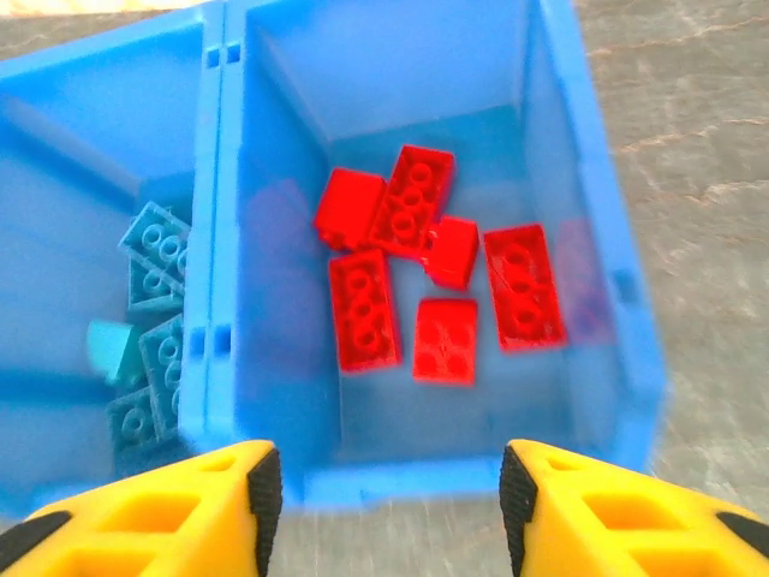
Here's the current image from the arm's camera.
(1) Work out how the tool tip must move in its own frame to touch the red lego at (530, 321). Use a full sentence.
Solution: The TCP reaches the red lego at (530, 321) after a tool-frame translation of 7.1 centimetres to the right, 4.8 centimetres down and 13.7 centimetres forward.
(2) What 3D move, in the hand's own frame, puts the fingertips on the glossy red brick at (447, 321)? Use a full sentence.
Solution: Measured from the fingertips in gripper coordinates, the glossy red brick at (447, 321) lies 3.0 centimetres to the right, 5.4 centimetres down and 14.7 centimetres forward.
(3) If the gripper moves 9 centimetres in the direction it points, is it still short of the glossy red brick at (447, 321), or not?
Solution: yes
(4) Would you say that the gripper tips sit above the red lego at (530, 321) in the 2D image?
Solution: No.
